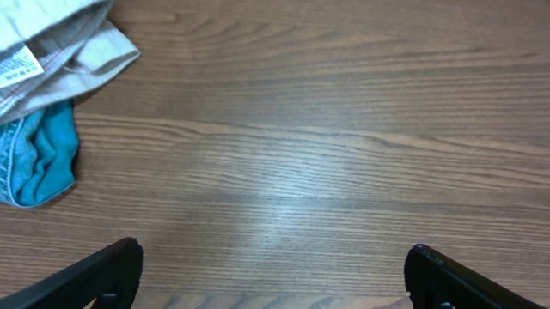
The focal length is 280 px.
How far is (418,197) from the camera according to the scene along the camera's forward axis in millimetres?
288

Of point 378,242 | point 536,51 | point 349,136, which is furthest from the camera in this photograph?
point 536,51

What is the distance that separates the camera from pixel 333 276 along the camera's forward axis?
261 mm

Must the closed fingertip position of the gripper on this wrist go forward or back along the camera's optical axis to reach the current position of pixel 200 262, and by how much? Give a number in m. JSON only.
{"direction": "forward", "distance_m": 0.156}

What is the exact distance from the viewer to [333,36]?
32.0cm

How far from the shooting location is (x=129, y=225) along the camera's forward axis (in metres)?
0.251

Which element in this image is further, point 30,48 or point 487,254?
point 487,254

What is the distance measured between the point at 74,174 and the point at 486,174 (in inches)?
16.52

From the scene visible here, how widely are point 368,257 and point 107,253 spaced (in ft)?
0.802

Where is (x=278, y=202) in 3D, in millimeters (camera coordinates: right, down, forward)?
(2, 45, 271)

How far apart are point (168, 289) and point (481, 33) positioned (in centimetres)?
45.6

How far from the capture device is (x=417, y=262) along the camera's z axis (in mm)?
89

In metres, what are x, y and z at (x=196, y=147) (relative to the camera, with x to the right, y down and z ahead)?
(-0.078, -0.008, 0.274)

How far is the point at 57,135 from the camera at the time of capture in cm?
25.2

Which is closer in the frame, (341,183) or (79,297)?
(79,297)

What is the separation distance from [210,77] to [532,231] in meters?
0.377

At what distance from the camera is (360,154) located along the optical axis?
29.1cm

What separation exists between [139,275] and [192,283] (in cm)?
17.0

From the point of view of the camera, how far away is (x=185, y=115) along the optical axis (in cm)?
27.9

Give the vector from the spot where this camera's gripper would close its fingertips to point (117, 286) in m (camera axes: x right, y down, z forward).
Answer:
(-0.046, 0.005, -0.014)

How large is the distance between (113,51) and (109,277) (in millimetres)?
250

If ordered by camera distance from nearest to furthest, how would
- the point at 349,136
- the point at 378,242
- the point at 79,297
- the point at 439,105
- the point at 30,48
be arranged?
the point at 79,297 < the point at 30,48 < the point at 378,242 < the point at 349,136 < the point at 439,105

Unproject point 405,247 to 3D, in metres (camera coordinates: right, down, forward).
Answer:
(0.128, 0.091, 0.274)

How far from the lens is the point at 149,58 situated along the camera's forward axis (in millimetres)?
288

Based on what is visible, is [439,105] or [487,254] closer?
[487,254]

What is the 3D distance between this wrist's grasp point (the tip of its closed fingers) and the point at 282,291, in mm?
182

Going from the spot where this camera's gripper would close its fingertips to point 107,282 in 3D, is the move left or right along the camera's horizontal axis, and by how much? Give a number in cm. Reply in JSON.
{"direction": "left", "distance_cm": 4.6}
